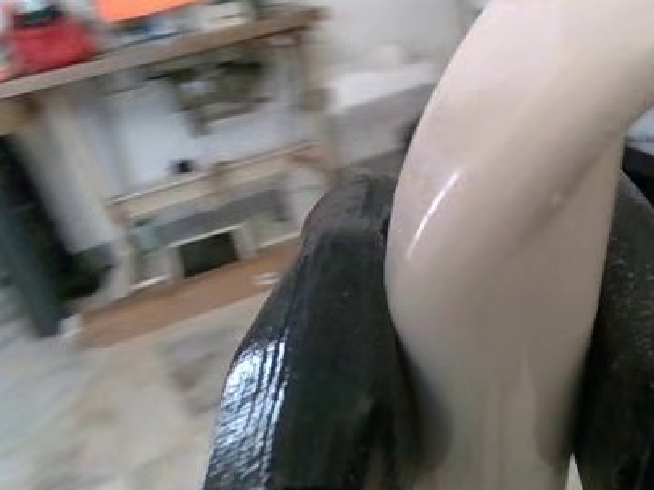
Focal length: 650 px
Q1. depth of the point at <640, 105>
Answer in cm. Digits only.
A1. 5.7

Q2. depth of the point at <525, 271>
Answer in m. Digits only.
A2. 0.054

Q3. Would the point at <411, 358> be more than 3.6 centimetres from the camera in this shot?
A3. yes

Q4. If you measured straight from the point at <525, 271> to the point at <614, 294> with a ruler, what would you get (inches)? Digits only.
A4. 0.5

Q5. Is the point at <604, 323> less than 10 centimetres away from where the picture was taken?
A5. yes

